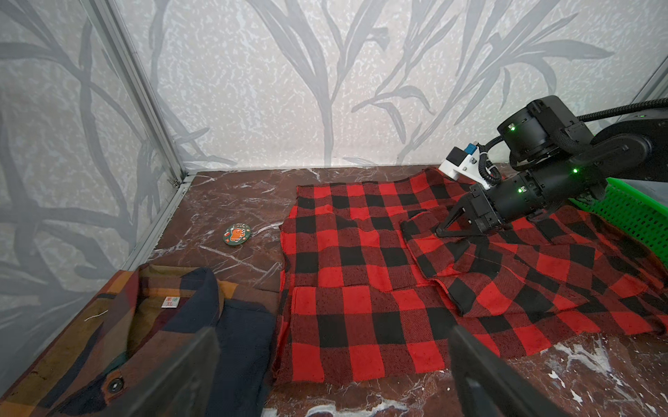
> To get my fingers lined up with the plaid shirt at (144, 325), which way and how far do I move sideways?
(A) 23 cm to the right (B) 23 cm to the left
(B)
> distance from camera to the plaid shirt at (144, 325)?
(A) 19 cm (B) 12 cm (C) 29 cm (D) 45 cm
(C)
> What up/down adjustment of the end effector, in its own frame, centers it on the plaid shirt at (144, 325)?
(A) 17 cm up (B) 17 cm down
(B)
